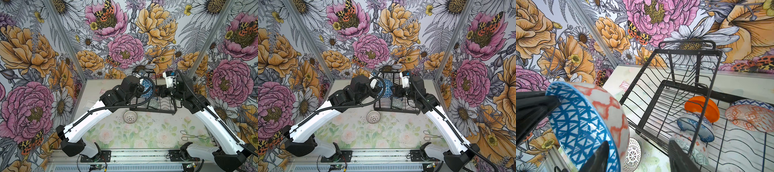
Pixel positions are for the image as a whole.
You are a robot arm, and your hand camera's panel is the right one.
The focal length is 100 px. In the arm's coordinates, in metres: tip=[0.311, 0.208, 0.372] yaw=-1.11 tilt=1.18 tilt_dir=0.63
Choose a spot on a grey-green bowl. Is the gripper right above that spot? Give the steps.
Grey-green bowl: pixel (696, 154)
Where the gripper would land: (637, 146)
Offset right in the picture ≈ 0.076 m
Offset up in the picture ≈ 0.025 m (measured in the arm's xy plane; from this camera angle, the point appears below the landing spot)
Picture right, in the arm's axes = (cos(yaw), sin(yaw)) = (cos(-1.11), sin(-1.11)) = (0.445, -0.896)
Picture up, in the arm's axes = (-sin(yaw), cos(yaw)) = (0.896, 0.445)
Move = offset right × picture right + offset up × picture up = 0.076 × (0.445, -0.896) + 0.025 × (0.896, 0.445) = (0.056, -0.057) m
Target = tip + move = (0.311, 0.208) + (0.056, -0.057) = (0.367, 0.151) m
Distance to move = √(0.056² + (-0.057)²) = 0.080 m
Lined up (within 0.02 m)? 0.080 ≥ 0.02, so no
